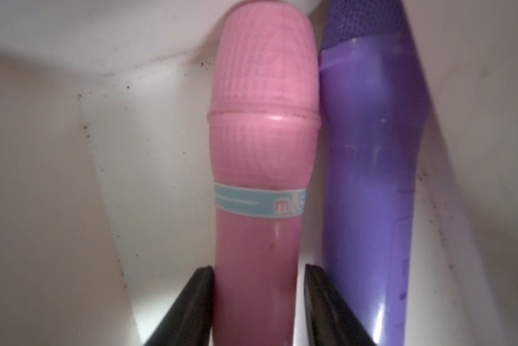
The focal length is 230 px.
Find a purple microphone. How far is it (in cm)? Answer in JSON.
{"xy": [372, 157], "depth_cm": 7.6}
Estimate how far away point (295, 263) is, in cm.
8.2
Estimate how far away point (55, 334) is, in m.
0.076
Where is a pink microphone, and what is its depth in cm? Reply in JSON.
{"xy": [262, 123], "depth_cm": 7.1}
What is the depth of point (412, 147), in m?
0.077
